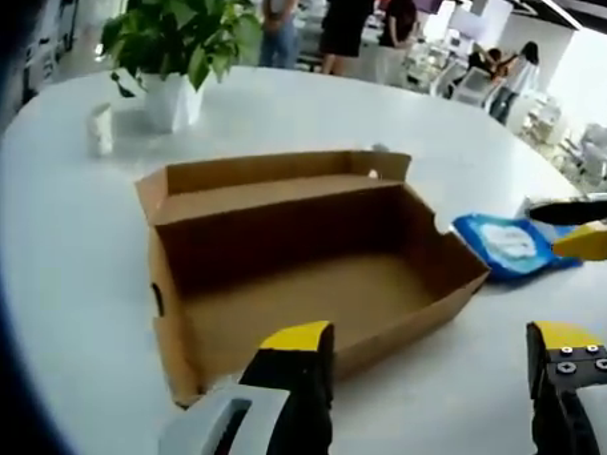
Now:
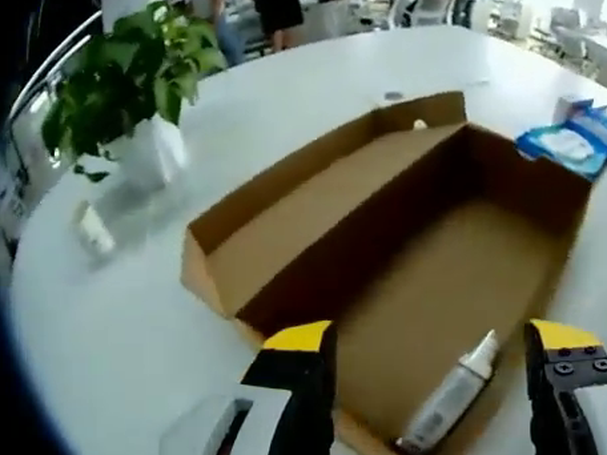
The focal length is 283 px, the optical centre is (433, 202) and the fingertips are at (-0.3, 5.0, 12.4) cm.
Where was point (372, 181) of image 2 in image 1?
[307, 192]
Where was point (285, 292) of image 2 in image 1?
[199, 236]
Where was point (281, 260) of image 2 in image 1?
[209, 210]
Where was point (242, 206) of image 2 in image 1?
[213, 174]
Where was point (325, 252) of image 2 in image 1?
[243, 226]
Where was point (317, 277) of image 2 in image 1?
[228, 241]
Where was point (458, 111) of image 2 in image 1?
[401, 171]
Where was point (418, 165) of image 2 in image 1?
[346, 197]
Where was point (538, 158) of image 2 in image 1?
[447, 233]
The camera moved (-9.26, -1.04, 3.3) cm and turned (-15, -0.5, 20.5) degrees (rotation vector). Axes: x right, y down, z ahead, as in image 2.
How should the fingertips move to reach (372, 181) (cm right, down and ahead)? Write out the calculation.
In image 1: (307, 192)
Lens distortion: too large to triangulate
Depth ≈ 24.0 cm
Right of the camera = (x − centre x) × depth ÷ focal length = (372 − 433) × 24.0 ÷ 283 = -5.2 cm
Down from the camera = (y − centre y) × depth ÷ focal length = (181 − 202) × 24.0 ÷ 283 = -1.8 cm
From the fingertips = (right, down, depth) − fingertips = (-5.2, -1.8, 24.0) − (-0.3, 5.0, 12.4) = (-4.9, -6.8, 11.6) cm
Between the fingers? no
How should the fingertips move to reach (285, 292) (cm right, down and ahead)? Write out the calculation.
In image 1: (199, 236)
Lens distortion: too large to triangulate
Depth ≈ 17.1 cm
Right of the camera ≈ -10.3 cm
Down from the camera ≈ 6.3 cm
From the fingertips = (right, down, depth) − fingertips = (-10.3, 6.3, 17.1) − (-0.3, 5.0, 12.4) = (-10.0, 1.3, 4.7) cm
Between the fingers? no
